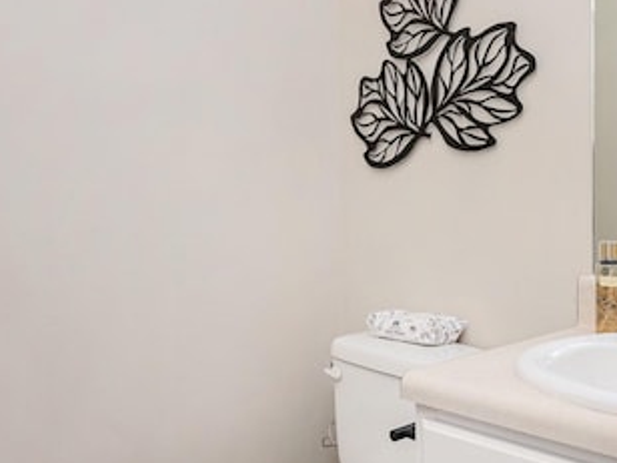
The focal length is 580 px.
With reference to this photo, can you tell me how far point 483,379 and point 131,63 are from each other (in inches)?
43.1

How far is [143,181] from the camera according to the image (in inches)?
56.9

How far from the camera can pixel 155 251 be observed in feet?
4.77

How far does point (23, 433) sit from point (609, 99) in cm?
144

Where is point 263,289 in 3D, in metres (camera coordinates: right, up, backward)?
(-0.12, -0.17, -1.64)

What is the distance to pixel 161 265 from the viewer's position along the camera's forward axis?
146cm

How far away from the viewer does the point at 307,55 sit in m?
1.77

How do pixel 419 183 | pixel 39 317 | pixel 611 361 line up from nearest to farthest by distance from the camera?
pixel 611 361, pixel 39 317, pixel 419 183

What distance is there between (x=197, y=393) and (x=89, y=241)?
476mm

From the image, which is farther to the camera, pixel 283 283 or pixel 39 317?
pixel 283 283

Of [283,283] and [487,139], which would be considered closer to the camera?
[487,139]

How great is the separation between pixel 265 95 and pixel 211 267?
512mm

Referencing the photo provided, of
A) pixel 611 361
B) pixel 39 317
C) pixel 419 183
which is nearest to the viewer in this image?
pixel 611 361

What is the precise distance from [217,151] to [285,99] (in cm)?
28

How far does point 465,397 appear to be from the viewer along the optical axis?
2.66 ft

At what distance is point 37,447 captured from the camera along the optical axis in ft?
4.20

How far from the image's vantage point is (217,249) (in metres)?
1.55

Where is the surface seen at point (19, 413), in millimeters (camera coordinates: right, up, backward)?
(-627, -399, -1262)

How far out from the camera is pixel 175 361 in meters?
1.47

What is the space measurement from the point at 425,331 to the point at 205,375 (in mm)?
587

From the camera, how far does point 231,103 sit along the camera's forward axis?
160cm

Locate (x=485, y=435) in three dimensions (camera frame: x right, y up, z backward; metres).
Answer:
(0.26, -0.29, -0.81)

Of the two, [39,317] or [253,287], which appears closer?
[39,317]
